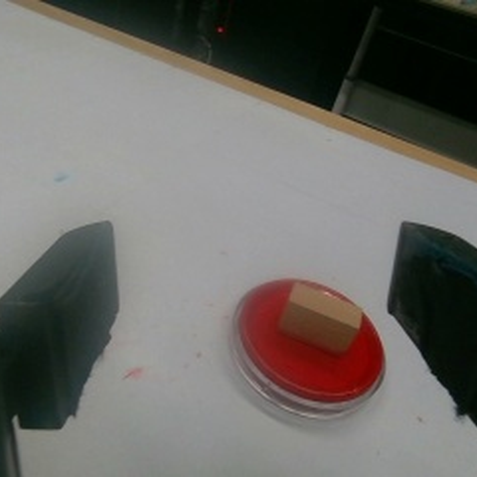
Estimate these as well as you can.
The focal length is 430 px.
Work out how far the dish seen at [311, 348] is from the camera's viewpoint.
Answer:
21.5 cm from the camera.
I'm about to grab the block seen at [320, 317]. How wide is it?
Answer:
Close to 3.5 cm.
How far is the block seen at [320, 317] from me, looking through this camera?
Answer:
I'd estimate 20.4 cm.
